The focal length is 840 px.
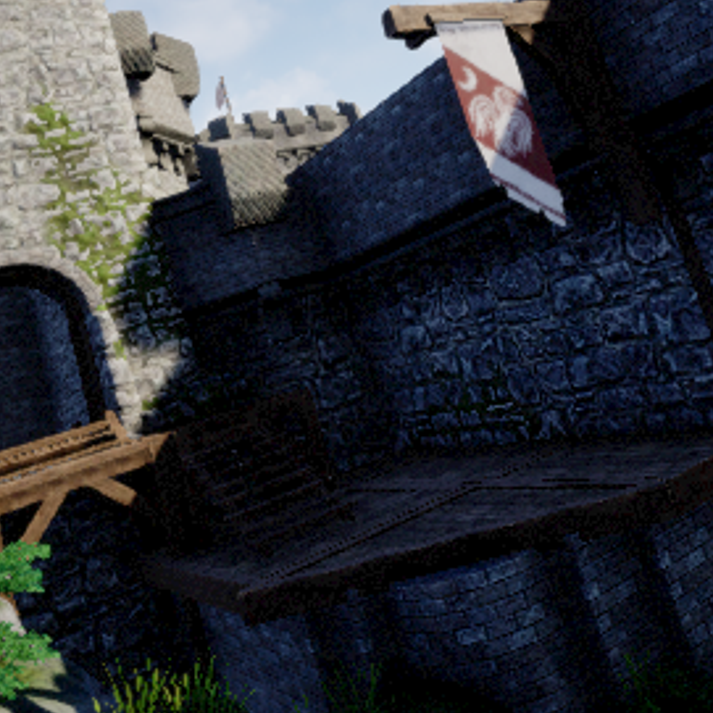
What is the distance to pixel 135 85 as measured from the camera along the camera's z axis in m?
23.5

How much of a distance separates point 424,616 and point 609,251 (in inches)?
237

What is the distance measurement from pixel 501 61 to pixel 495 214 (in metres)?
4.37

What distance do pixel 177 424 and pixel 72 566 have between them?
3.24m

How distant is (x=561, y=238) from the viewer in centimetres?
1369

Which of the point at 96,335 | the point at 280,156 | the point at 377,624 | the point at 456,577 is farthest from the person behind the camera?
the point at 280,156

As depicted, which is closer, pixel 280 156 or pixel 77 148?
pixel 77 148

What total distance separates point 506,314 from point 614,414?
2689 mm

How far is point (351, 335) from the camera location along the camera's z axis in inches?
788

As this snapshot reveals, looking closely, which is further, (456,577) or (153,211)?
(153,211)

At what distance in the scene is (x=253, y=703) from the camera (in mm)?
14258

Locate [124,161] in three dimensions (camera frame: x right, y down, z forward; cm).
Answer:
(-523, -447, 1871)

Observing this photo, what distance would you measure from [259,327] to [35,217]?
5324 millimetres

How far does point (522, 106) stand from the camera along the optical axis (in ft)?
33.4

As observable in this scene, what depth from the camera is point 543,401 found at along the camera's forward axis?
1524 cm

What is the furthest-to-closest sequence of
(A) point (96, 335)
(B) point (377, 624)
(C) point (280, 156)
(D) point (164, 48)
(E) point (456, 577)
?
(C) point (280, 156) → (D) point (164, 48) → (A) point (96, 335) → (B) point (377, 624) → (E) point (456, 577)

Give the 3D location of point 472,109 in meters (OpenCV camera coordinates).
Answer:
(1.41, -3.01, 9.79)

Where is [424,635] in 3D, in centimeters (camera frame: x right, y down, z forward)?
(82, 314, 1071)

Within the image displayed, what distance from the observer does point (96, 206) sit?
1831 cm

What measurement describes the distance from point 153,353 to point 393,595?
31.0 feet

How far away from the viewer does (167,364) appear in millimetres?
18695

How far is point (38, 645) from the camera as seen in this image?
924 cm

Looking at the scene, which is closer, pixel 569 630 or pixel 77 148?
pixel 569 630
